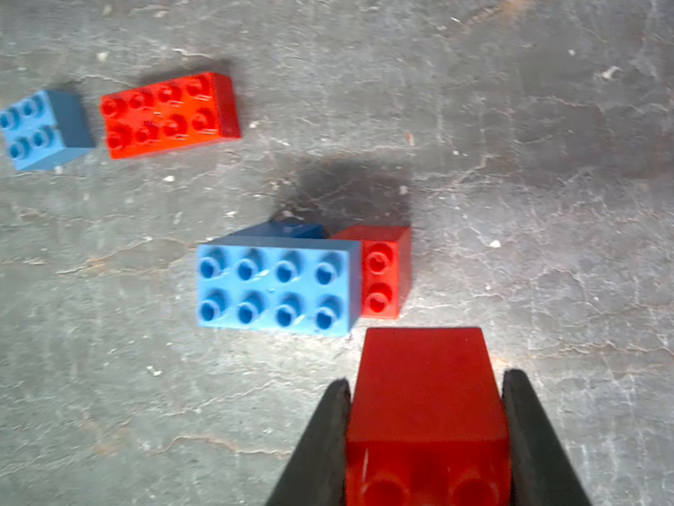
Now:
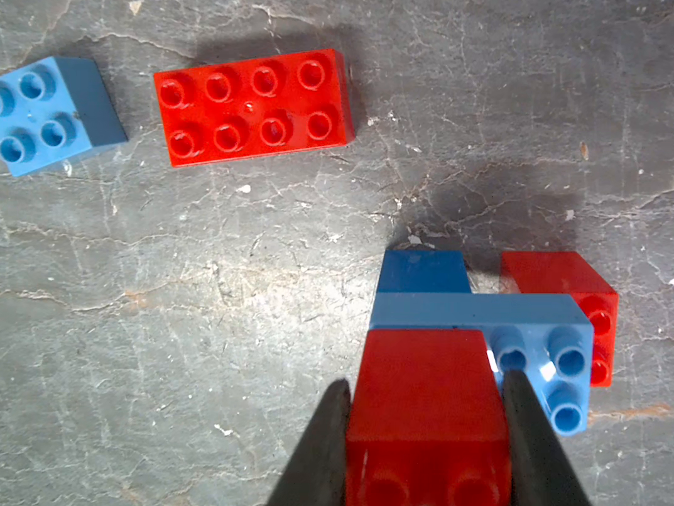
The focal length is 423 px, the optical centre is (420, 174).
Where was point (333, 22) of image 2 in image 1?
[225, 56]
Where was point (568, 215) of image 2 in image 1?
[402, 190]
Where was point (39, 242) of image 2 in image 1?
[38, 223]
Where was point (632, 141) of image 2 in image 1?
[445, 128]
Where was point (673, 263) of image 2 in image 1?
[491, 228]
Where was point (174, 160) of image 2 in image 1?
[112, 154]
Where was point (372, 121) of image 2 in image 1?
[254, 124]
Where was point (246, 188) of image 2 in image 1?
[170, 178]
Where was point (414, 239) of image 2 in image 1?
[287, 213]
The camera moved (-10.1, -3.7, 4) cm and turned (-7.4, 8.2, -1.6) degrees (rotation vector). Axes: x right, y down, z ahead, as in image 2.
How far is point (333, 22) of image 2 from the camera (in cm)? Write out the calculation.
Match in image 1: (225, 56)
Lens distortion: small, but non-square pixels can throw off triangulation
Estimated depth ≈ 16.2 cm
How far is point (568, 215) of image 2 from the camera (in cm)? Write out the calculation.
Match in image 1: (402, 190)
Lens distortion: small
Without the rotation = (402, 190) rotated by (7.4, -8.2, 1.6) degrees = (341, 134)
Shift in x = 341 - 568 = -227 px
Pixels from centre = 341 - 420 = -79 px
Depth = (focal length · move right - pixels from centre · move ahead) / shift = (423 · (-10.1) - (-79) · 4) / (-227) = (-4272.3 - (-316)) / (-227) = -3956.3 / (-227) = 17.4 cm
